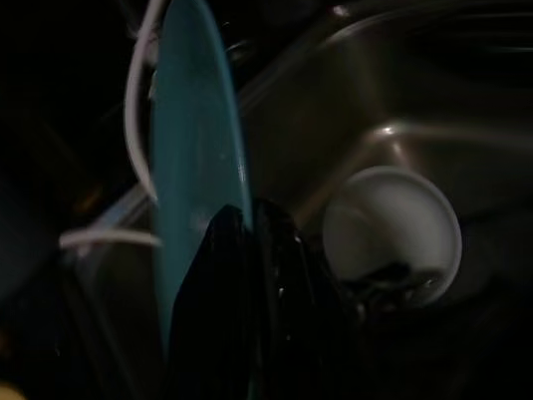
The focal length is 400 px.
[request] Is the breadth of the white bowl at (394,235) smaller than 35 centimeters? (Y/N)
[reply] Y.
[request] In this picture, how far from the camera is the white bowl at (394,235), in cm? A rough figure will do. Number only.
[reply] 46
